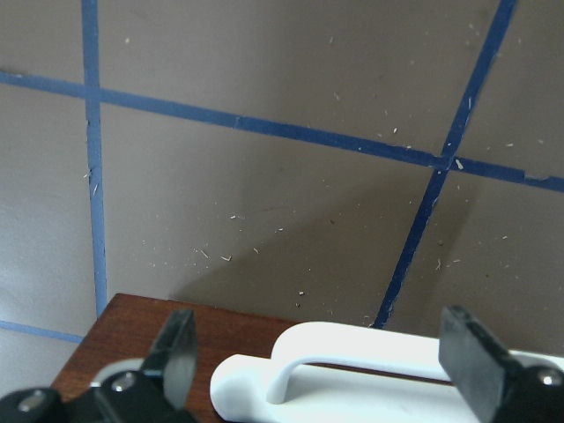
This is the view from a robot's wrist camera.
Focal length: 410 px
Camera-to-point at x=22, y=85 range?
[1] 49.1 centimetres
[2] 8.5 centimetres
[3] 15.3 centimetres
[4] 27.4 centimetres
[4]

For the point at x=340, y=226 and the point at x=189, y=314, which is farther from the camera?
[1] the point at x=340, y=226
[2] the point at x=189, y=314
[1]

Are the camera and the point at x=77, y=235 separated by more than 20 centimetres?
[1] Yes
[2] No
[1]

